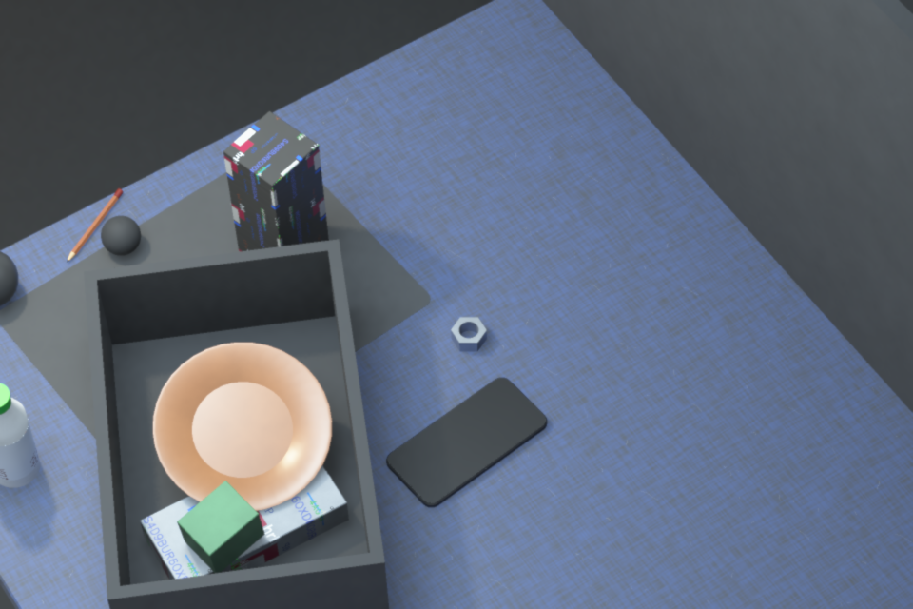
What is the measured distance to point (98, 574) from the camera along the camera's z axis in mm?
2604

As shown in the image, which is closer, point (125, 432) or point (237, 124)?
point (125, 432)

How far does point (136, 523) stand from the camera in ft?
8.634

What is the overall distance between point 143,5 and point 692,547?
1918mm

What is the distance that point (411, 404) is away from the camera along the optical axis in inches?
106.65

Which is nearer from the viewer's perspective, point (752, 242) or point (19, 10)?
point (752, 242)

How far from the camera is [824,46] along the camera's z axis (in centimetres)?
248.1

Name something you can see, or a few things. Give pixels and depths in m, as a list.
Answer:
- nut [469, 326]: 2.754 m
- box [276, 186]: 2.644 m

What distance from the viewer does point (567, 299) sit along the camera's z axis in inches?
109.45

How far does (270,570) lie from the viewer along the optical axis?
246.4 cm

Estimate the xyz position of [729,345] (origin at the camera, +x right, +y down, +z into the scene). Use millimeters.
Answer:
(284, 43, 2741)

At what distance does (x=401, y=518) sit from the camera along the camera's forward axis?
263.2cm

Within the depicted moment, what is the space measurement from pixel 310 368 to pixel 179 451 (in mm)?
191

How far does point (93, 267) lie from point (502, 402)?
18.58 inches

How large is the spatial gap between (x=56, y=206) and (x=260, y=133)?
1383 mm

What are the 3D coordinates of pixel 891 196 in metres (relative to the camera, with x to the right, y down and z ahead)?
(0.413, -0.103, 2.506)

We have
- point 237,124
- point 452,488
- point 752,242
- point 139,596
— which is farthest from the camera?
point 237,124

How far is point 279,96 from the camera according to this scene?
13.479 ft
